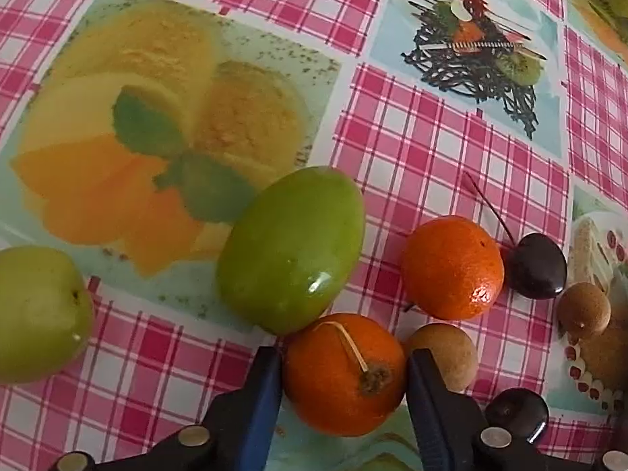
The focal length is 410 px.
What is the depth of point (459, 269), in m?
0.127
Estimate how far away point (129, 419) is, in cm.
11.2
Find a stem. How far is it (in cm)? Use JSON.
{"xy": [352, 344], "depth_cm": 11.3}
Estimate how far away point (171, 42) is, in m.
0.139
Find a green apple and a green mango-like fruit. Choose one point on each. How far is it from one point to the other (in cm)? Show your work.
Green apple: at (16, 314), depth: about 7.9 cm
Green mango-like fruit: at (292, 250), depth: about 10.8 cm
Difference in the image plane: about 7.0 cm
Depth difference = 10.8 - 7.9 = 2.9 cm
Distance = sqrt(difference in the image plane^2 + depth difference^2) = sqrt(7.0^2 + 2.9^2) = 7.6 cm
